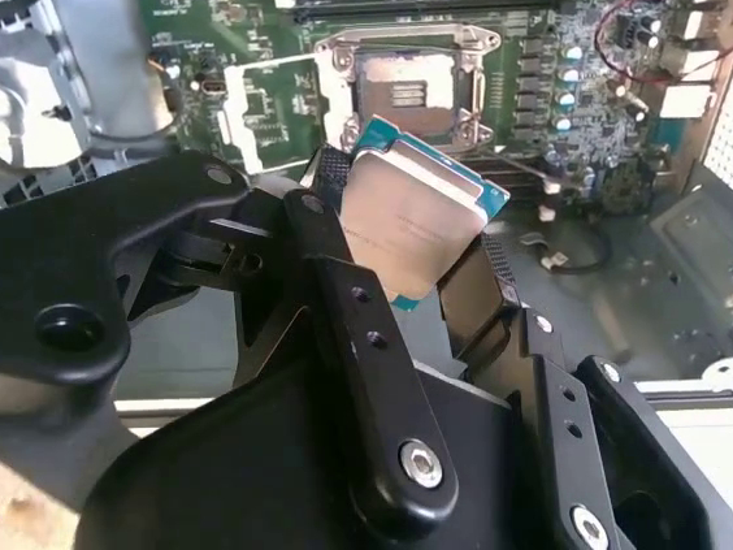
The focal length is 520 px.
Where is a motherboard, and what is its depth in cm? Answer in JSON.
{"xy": [293, 33], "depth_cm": 28.0}
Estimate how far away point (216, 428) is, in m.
0.062
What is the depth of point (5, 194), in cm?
25.5
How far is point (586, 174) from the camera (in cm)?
32.6
